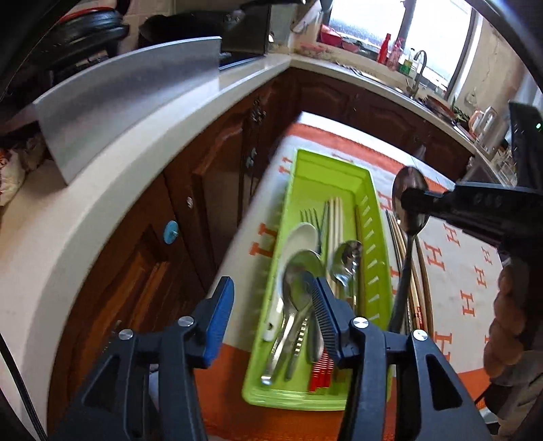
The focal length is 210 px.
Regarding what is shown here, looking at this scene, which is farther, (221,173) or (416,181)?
(221,173)

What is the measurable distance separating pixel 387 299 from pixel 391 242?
0.427 ft

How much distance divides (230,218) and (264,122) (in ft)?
1.202

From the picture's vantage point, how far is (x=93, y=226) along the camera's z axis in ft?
0.390

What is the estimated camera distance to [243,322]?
18.0 cm

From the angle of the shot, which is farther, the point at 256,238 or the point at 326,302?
the point at 256,238

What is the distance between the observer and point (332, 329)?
0.078 metres

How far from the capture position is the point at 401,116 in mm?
733

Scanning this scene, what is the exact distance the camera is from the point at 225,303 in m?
0.099

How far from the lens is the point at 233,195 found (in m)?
0.629

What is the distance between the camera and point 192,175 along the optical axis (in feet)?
1.065

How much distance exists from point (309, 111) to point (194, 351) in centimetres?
102.0

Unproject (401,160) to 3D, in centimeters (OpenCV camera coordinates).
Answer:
(34.2, -18.3, 44.4)

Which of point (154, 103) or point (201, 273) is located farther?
point (201, 273)

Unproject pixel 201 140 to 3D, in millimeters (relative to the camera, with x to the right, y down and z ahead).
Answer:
(-111, -145, 301)

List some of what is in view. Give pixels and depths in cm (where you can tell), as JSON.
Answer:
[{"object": "long-handled stainless steel spoon", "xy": [409, 185], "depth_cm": 15.7}, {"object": "metal fork", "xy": [311, 217]}, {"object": "white ceramic spoon", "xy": [299, 237], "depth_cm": 21.3}, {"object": "pale stone countertop", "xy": [111, 190], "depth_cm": 13.2}, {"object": "lime-green plastic utensil tray", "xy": [370, 244], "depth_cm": 22.8}, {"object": "brushed-steel panel", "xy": [111, 98]}]

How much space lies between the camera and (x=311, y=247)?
0.219 m

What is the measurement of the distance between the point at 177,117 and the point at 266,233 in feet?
0.573
